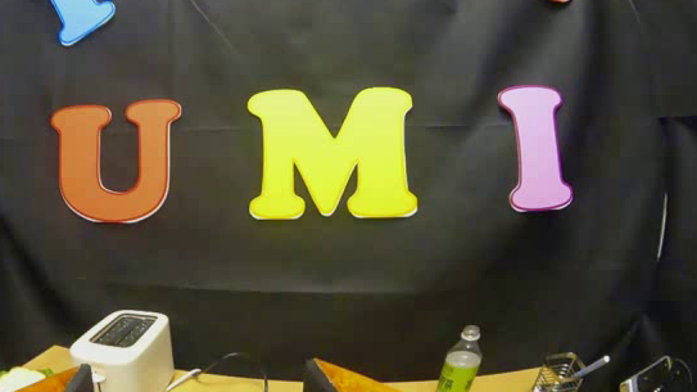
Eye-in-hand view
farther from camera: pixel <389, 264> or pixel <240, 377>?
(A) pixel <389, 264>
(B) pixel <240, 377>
A
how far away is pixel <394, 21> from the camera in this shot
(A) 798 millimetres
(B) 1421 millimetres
A
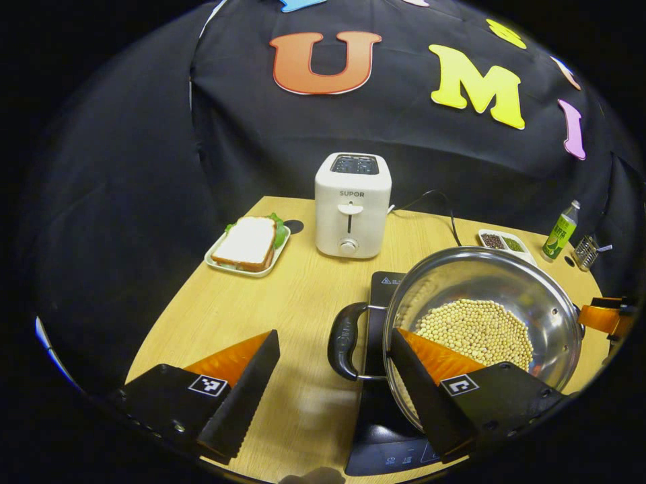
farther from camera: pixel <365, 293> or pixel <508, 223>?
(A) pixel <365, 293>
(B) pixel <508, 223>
B
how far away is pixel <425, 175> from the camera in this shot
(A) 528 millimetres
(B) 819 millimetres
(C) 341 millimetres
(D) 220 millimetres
A
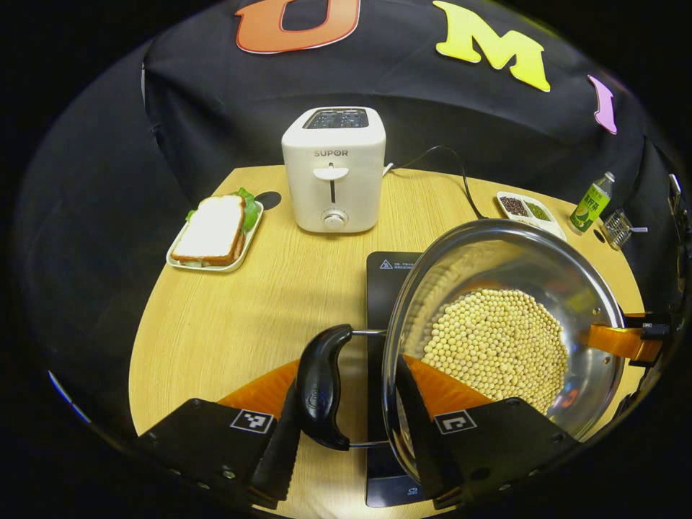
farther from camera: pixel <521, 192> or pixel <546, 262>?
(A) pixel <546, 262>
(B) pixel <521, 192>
B
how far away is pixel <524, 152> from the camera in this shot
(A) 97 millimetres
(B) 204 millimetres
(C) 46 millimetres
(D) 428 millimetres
D
